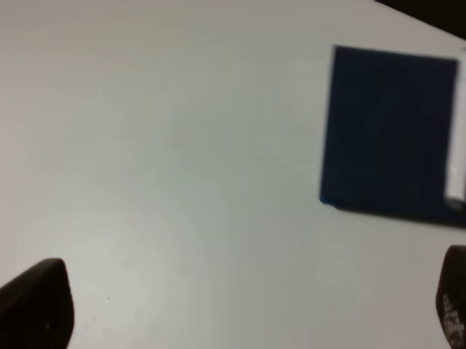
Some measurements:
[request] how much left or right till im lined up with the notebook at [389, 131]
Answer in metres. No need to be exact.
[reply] Right by 0.14 metres
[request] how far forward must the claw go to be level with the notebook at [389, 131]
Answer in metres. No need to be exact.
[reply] 0.28 metres
